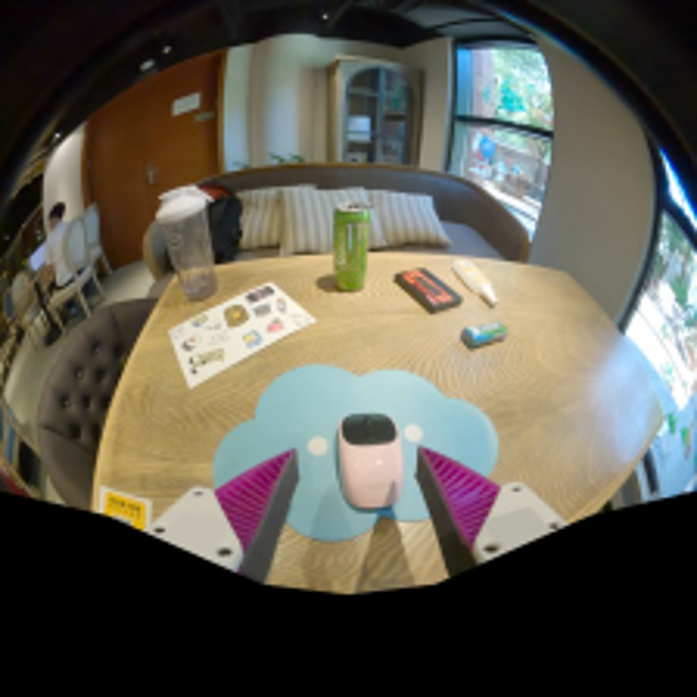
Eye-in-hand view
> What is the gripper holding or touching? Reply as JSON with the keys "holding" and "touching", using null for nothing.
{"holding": null, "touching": null}
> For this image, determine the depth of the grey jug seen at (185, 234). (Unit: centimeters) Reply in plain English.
From where the picture was taken, the grey jug seen at (185, 234) is about 35.5 cm away.
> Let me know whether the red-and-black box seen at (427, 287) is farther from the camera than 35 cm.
Yes
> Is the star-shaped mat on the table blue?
The mat is blue, but it is shaped like a cloud, not a star.
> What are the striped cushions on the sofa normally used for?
They are used to make sitting or leaning back on the sofa more comfortable.
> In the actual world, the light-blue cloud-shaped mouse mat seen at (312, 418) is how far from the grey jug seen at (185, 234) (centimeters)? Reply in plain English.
In the real scene, the light-blue cloud-shaped mouse mat seen at (312, 418) and the grey jug seen at (185, 234) are separated by 35.1 cm, point to point.
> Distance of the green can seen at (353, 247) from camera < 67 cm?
Yes
